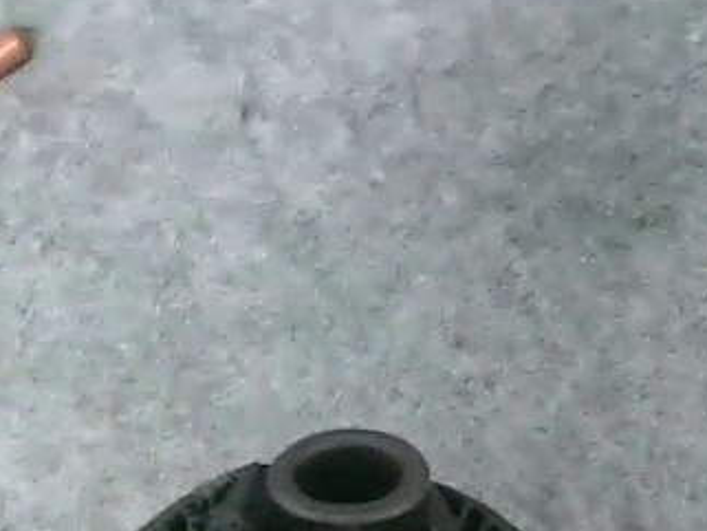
- Is pixel <386, 529> nearer than 29cm to the camera or not?
- Yes.
- Is pixel <421, 29> nearer than 10cm to the camera or not?
- No.
- Is pixel <318, 261> nearer than 60cm to the camera or not?
- Yes.
